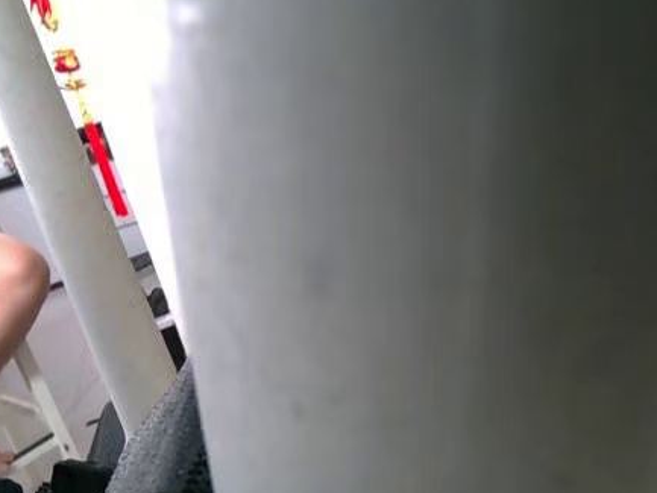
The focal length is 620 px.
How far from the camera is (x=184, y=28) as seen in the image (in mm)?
46

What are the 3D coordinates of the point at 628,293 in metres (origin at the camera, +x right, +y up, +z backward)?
(0.023, -0.004, -0.046)

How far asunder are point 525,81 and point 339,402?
0.030 m

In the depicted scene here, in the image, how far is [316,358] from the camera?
5.2 cm

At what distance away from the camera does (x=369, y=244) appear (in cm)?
4.6

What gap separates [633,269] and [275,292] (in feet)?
0.091

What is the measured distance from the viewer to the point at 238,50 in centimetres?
4.4

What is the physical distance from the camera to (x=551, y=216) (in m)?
0.043

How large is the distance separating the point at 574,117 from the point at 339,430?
3.2cm

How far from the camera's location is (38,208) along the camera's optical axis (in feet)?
1.088

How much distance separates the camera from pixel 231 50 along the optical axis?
0.045 m

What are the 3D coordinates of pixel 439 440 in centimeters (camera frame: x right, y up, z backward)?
(0.9, -1.6, -5.1)

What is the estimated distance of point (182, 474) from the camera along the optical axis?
6.6 cm

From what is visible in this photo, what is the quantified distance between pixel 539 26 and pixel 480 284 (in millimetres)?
19

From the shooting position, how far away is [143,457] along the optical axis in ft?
0.222

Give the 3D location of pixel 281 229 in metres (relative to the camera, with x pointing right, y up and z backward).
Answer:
(-0.004, 0.001, -0.049)

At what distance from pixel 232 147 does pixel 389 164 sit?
0.042 ft
